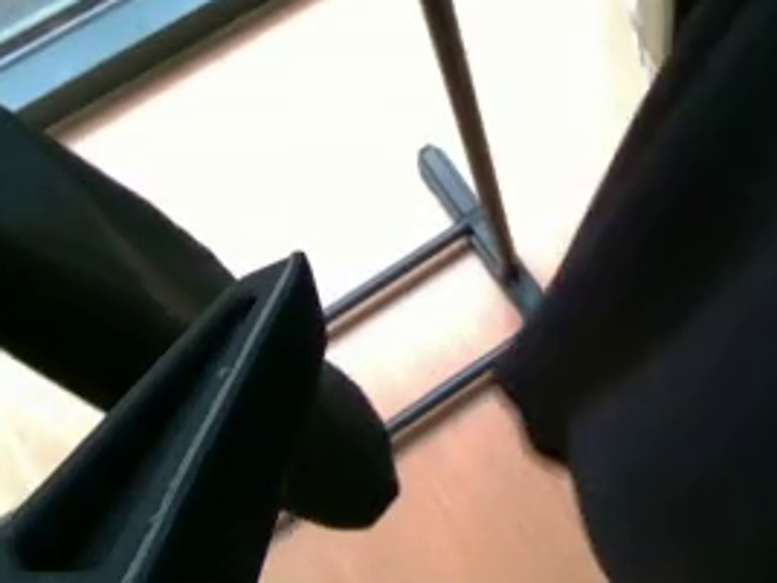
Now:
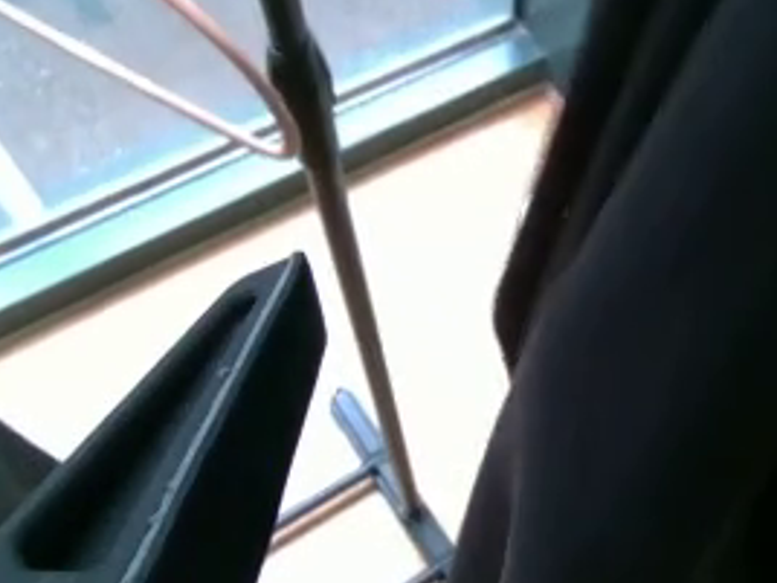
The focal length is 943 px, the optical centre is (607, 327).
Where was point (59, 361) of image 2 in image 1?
[144, 127]
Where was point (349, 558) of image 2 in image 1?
[444, 321]
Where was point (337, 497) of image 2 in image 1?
[429, 259]
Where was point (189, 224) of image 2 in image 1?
out of view
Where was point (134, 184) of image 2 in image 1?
out of view
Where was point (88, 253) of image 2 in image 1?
[159, 12]
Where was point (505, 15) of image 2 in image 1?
out of view
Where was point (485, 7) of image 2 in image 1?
out of view
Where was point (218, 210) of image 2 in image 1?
out of view
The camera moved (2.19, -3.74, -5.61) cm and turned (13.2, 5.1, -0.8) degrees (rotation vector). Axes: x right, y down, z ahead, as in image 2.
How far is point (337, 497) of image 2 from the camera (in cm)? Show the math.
In image 1: (429, 259)
Lens distortion: small
Without the rotation = (429, 259) rotated by (-13.2, -5.1, 0.8) degrees = (337, 475)
Parallax in y = 475 - 497 = -22 px
Pixels from centre = 475 - 327 = 148 px
Depth = (focal length * move down - pixels from centre * move ahead) / parallax = (943 * (-3.74) - 148 * (-5.61)) / (-22) = (-3526.82 - (-830.28)) / (-22) = -2696.54 / (-22) = 122.6 cm
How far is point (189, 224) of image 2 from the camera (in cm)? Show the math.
In image 1: out of view, so can't triangulate
Estimated depth: about 136.3 cm
